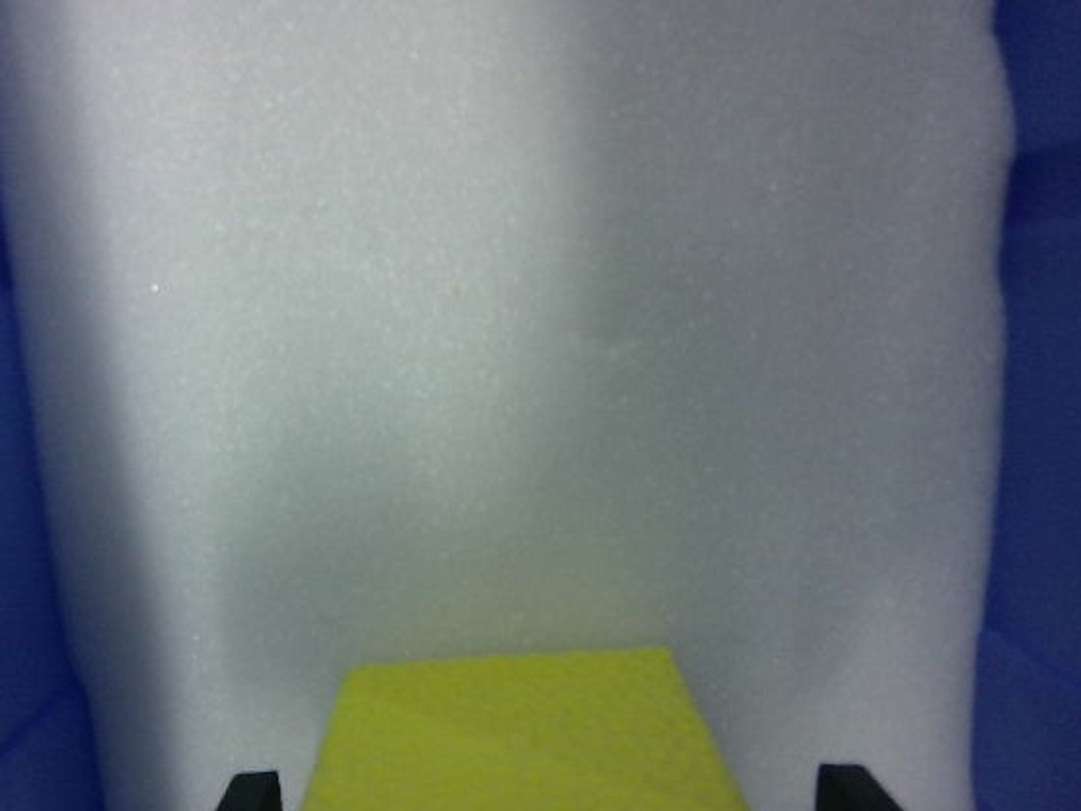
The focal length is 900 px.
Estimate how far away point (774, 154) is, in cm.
15.6
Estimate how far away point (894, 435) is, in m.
0.166
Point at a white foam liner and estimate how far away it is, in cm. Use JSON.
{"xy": [485, 332], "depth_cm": 16.3}
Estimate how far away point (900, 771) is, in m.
0.178
